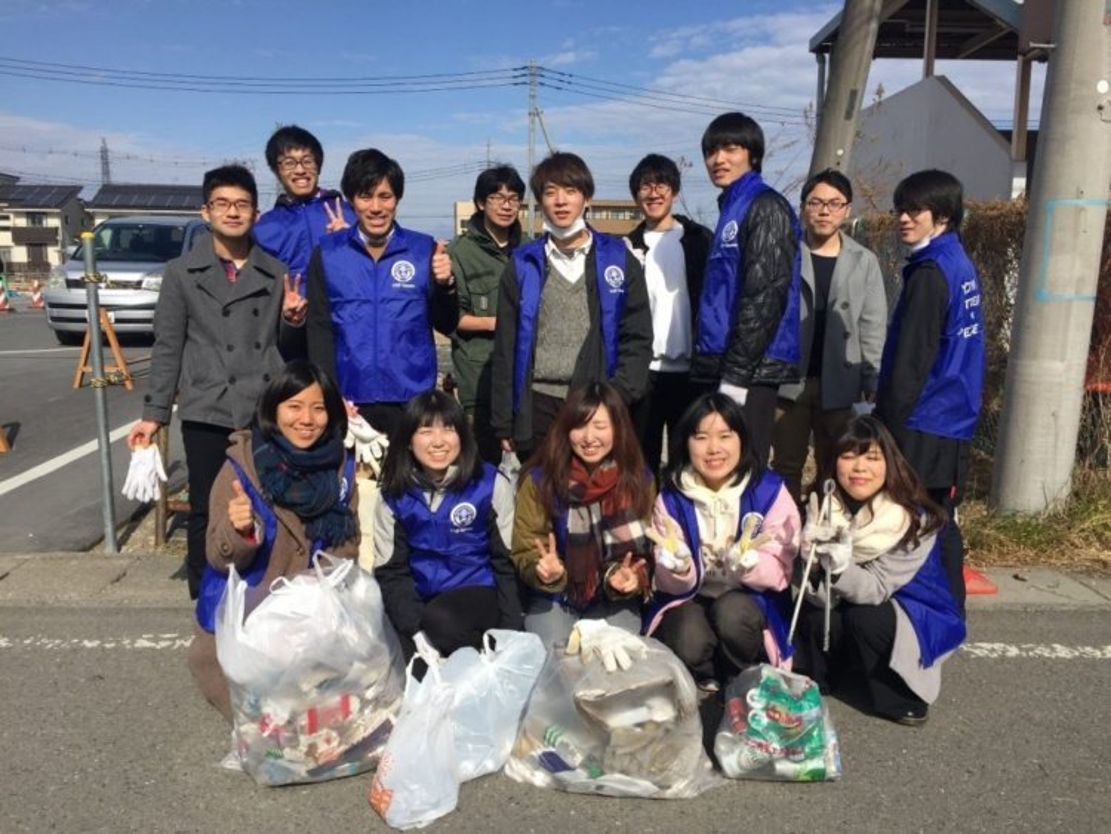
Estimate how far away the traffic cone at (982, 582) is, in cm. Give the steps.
Edge pixels: (964, 585), (996, 585)
Physical span ≈ 14.1 cm
Span in the image = 996 - 964 = 32 px
Focal length ≈ 900 px
Depth = focal length × physical span / span in the image = 900 × 14.1 / 32 = 396.6 cm
